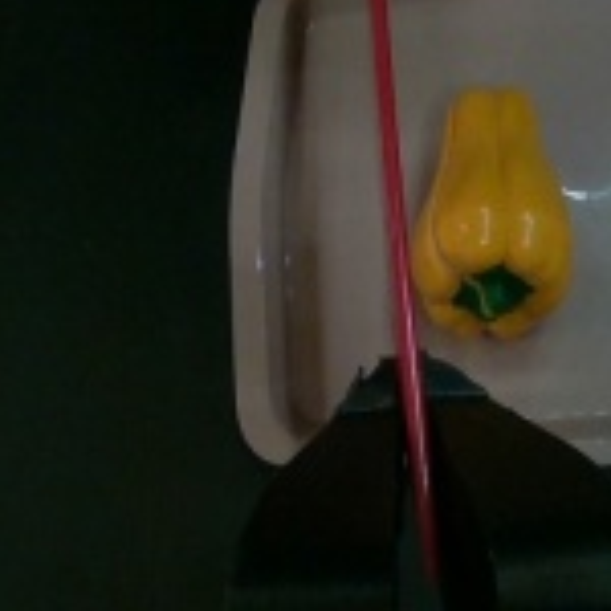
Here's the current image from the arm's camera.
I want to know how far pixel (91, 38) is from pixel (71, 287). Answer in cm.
Roughly 9 centimeters.
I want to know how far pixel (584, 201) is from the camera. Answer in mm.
It's 220 millimeters away.
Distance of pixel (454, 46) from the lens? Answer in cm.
Around 25 centimeters.
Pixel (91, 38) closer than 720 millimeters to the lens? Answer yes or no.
yes
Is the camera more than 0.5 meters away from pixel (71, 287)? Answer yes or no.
no
